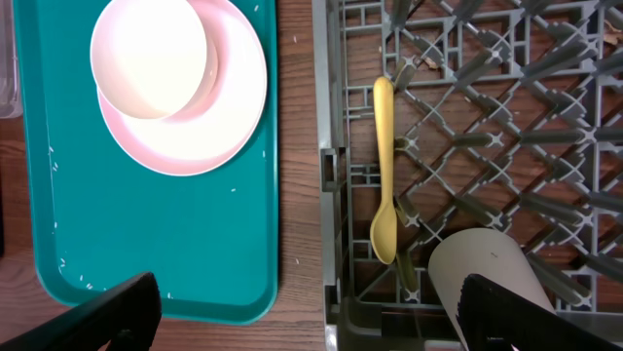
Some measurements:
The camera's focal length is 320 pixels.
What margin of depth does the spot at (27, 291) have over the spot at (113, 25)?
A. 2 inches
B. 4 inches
B. 4 inches
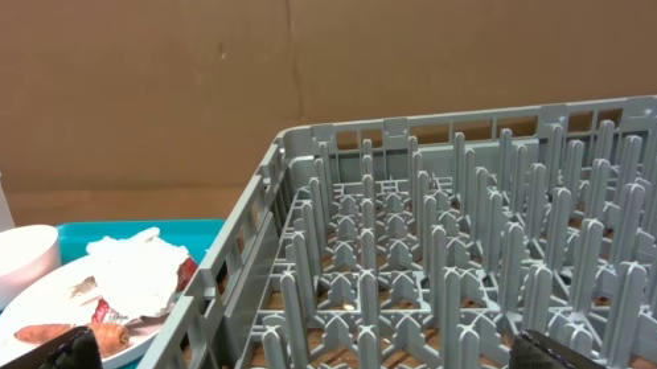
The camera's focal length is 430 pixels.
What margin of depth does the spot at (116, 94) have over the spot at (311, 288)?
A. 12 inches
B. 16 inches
A. 12 inches
